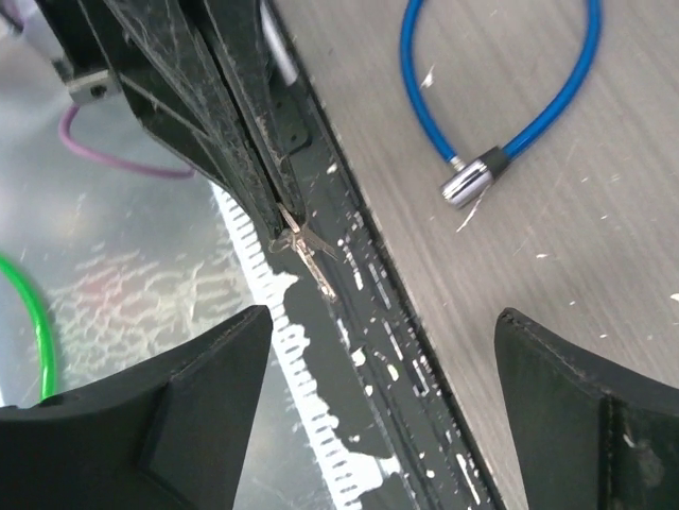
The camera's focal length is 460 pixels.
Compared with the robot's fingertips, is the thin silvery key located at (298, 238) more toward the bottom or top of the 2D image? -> The thin silvery key located at (298, 238) is nearer the top of the 2D image than the robot's fingertips.
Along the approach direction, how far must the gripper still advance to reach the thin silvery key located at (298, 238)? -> In the gripper's forward direction, the gap from the tips to the thin silvery key located at (298, 238) measures 31 millimeters.
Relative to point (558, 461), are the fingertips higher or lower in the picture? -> In the picture, the fingertips appear higher than point (558, 461).
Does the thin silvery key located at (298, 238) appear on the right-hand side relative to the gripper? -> Nope.
